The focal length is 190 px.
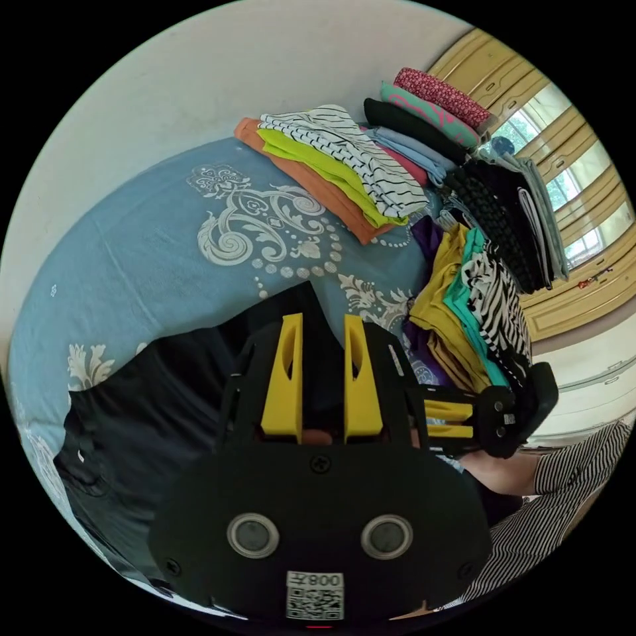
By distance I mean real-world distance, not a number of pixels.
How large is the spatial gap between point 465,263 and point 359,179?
30.3 centimetres

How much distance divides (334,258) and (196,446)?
1.356 feet

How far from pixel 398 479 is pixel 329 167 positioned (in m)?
0.469

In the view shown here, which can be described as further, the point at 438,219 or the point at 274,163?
the point at 438,219

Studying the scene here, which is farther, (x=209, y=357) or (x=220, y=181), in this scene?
(x=220, y=181)

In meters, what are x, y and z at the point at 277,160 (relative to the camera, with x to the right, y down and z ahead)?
(-0.114, -0.417, 0.363)

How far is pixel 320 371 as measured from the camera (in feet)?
0.939

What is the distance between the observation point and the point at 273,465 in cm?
4.6

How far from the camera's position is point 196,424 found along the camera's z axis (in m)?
0.205

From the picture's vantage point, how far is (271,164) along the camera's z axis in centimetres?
39.8

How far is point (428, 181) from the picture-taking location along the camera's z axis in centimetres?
62.5

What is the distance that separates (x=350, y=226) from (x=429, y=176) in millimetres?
636

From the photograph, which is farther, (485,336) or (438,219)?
(438,219)

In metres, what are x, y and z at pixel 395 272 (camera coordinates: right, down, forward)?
(0.179, -0.120, 0.421)

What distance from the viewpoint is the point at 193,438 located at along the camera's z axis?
0.649 feet

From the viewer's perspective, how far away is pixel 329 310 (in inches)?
13.11

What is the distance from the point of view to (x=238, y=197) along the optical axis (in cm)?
33.6

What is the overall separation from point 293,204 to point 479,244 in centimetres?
52.1

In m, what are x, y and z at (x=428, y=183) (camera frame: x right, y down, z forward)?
(0.507, -0.651, 0.639)

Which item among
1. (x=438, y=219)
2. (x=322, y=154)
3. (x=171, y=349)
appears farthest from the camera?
(x=438, y=219)

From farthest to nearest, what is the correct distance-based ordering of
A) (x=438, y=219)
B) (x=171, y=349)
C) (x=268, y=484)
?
(x=438, y=219), (x=171, y=349), (x=268, y=484)

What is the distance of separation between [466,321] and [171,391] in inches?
20.74

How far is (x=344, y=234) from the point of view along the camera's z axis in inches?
15.75
